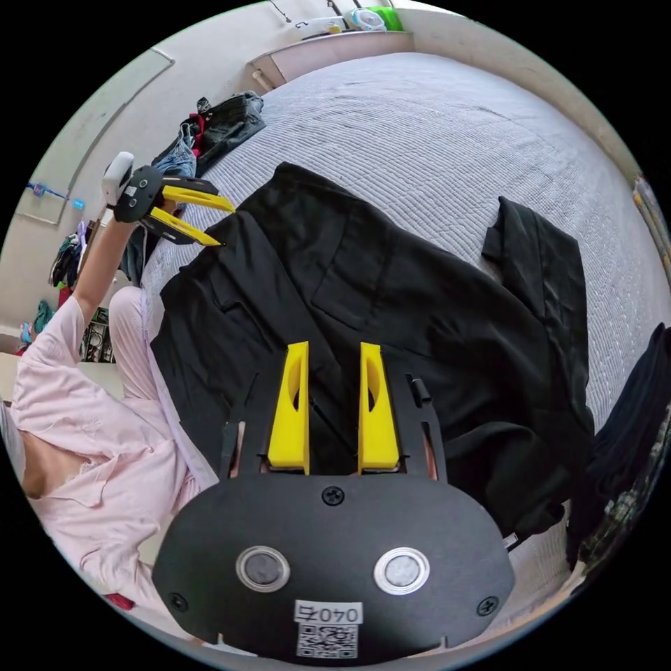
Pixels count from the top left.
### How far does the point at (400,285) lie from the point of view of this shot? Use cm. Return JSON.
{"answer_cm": 17.5}

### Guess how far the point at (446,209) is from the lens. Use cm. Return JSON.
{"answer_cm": 18.2}

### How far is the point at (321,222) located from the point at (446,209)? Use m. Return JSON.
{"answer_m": 0.155}

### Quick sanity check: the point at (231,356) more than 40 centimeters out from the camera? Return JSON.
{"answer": false}

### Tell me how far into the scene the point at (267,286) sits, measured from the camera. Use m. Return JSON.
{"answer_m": 0.222}

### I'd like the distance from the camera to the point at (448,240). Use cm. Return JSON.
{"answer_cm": 17.8}

